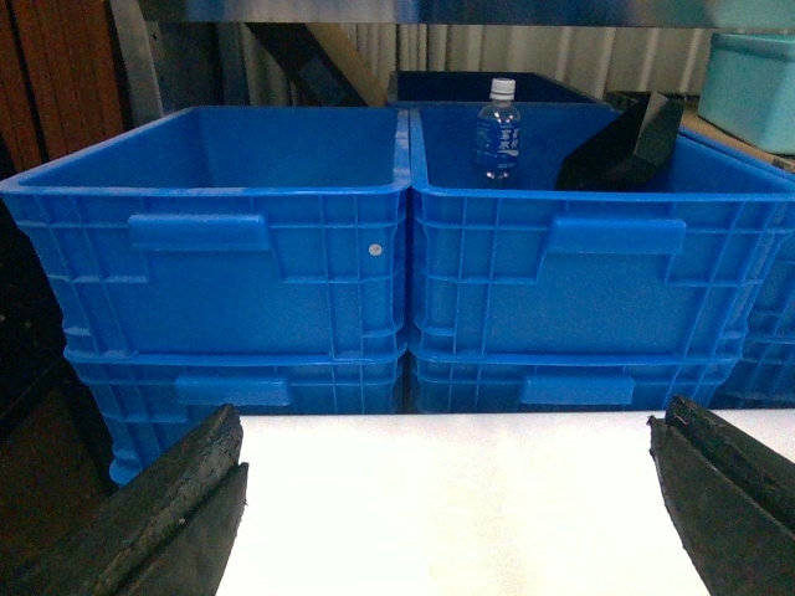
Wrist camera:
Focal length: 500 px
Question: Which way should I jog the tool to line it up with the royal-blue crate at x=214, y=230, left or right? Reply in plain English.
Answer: Relative to the end effector, the royal-blue crate at x=214, y=230 falls on the left.

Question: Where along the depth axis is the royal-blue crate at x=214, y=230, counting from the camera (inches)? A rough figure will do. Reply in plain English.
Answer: The range from the camera to the royal-blue crate at x=214, y=230 is 14 inches.

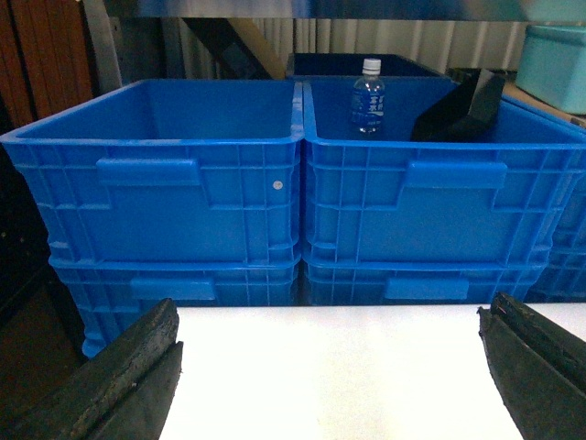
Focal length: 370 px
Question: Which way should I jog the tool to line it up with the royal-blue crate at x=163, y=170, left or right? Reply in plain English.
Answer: Relative to the end effector, the royal-blue crate at x=163, y=170 falls on the left.

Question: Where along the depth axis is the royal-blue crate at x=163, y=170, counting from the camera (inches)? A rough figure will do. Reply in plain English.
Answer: The range from the camera to the royal-blue crate at x=163, y=170 is 14 inches.

